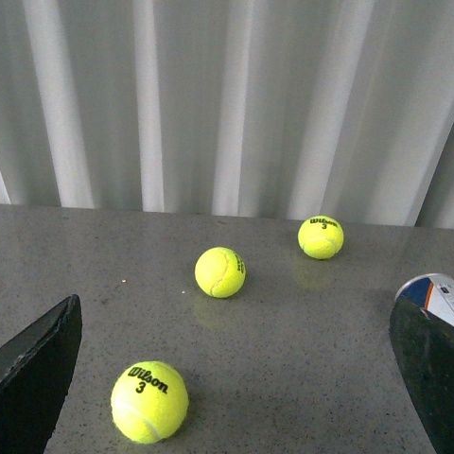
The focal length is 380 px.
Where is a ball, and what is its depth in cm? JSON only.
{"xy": [148, 399], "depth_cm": 30.8}
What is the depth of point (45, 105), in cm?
60.6
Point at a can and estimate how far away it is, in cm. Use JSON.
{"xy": [435, 292], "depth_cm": 41.1}
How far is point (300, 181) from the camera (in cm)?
67.5
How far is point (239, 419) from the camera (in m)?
0.359
